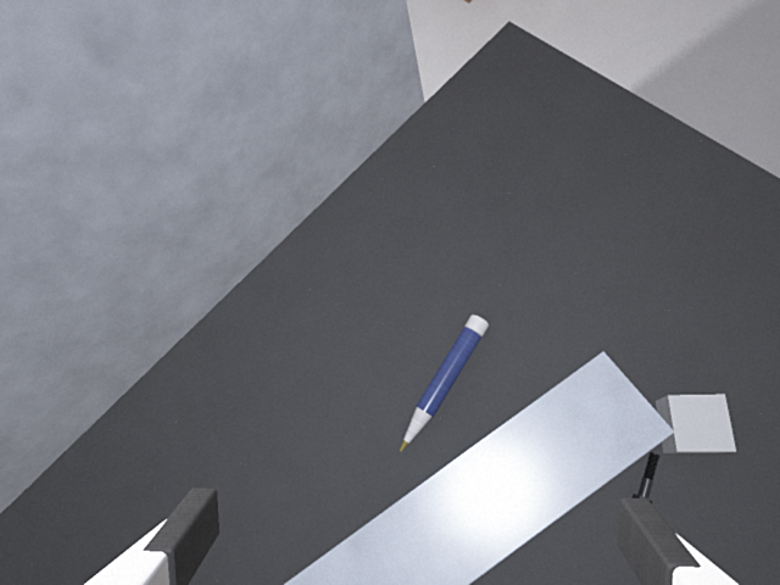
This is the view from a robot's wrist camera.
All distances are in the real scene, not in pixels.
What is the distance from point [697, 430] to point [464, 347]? 18.3 cm
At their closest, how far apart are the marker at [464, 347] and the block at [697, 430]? 14.7 cm
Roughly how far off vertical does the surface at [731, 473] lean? 90°
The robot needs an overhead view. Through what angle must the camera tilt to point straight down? 22°
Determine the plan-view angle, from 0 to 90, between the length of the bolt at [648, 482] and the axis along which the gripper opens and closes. 68°
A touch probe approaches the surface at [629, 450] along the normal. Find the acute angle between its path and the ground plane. 90°
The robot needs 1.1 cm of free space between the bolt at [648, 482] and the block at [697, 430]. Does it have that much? no
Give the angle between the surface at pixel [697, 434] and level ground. 0°
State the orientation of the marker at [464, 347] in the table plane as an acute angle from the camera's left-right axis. 57°
